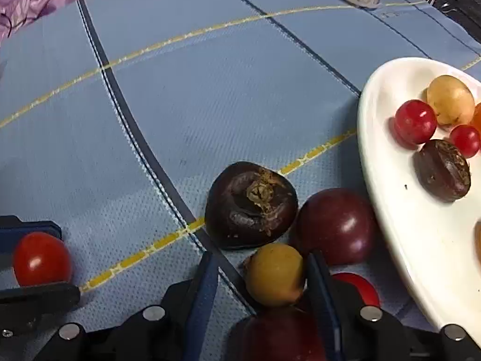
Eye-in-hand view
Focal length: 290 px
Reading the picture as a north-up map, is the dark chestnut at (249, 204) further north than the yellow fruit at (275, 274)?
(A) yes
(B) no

A

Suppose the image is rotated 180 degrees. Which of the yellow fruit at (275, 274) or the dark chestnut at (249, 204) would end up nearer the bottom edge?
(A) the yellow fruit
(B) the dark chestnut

B

